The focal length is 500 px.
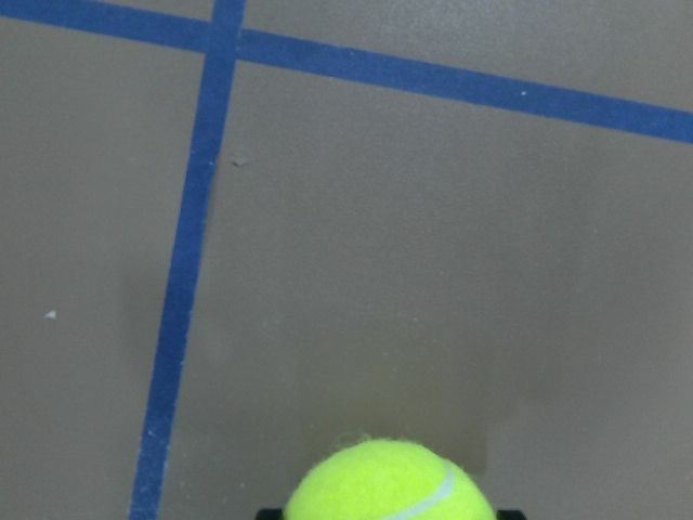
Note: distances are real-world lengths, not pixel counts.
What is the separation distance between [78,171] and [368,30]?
0.354 ft

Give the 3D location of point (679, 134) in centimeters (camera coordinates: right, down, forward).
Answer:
(11.2, -4.2, 16.8)

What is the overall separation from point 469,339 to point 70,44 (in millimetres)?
166

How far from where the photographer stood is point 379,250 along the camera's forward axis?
0.560 ft

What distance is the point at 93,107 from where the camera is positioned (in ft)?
0.545

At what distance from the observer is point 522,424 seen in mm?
176

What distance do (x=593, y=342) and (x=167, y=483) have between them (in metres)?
0.158

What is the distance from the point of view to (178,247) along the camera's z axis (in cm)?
17.0

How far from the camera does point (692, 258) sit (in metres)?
0.172

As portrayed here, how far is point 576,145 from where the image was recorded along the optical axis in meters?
0.168

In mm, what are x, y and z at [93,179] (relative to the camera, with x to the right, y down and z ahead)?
(-85, -27, 168)

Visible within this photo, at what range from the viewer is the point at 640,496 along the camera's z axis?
179mm

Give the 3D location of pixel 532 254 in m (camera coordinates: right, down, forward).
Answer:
(0.063, -0.001, 0.171)

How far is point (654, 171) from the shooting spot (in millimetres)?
169

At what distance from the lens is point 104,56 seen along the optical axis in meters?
0.165

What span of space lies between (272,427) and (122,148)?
0.108 metres

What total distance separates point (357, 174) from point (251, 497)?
4.72 inches

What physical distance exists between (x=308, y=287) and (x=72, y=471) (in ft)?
0.352
